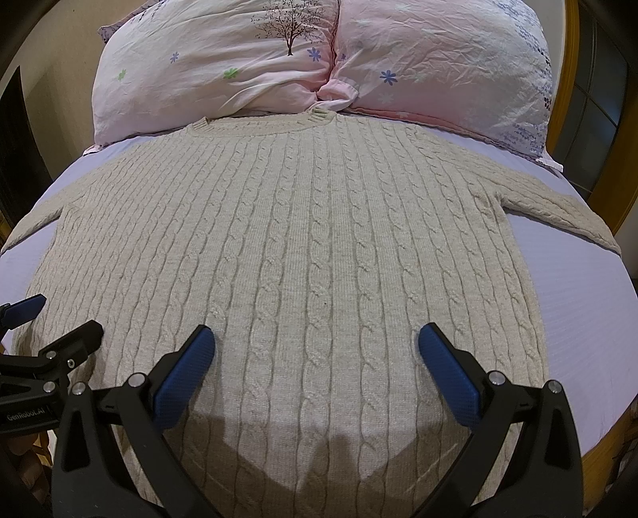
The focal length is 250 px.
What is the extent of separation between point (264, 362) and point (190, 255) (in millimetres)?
81

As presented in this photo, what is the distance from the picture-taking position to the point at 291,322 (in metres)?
0.11

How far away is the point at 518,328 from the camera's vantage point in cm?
10.7

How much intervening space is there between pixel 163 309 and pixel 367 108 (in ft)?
1.14

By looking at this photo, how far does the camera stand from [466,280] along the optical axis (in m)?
0.13

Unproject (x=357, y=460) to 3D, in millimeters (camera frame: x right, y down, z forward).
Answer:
(16, 81, 76)

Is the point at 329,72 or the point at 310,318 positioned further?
the point at 329,72

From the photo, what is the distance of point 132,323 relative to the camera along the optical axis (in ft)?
0.35

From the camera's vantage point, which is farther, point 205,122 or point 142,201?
point 205,122

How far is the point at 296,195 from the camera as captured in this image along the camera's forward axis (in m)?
0.17

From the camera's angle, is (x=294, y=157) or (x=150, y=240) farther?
(x=294, y=157)

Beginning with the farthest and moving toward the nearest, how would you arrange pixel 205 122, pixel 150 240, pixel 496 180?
pixel 205 122, pixel 496 180, pixel 150 240

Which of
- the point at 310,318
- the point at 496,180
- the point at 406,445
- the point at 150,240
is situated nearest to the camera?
the point at 406,445

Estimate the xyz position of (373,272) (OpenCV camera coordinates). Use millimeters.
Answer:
(29, 5, 130)

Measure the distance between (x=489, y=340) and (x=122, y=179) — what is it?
14.27 inches

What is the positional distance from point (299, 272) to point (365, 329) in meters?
0.05

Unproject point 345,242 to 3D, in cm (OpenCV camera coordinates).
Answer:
(1.6, -1.2, 14.3)

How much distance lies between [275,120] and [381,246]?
23.1 centimetres

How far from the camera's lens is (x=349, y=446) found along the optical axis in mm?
79

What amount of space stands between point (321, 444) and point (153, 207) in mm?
202

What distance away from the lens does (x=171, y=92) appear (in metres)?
0.26

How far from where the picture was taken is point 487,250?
140 mm

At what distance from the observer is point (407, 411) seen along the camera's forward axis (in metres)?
0.09
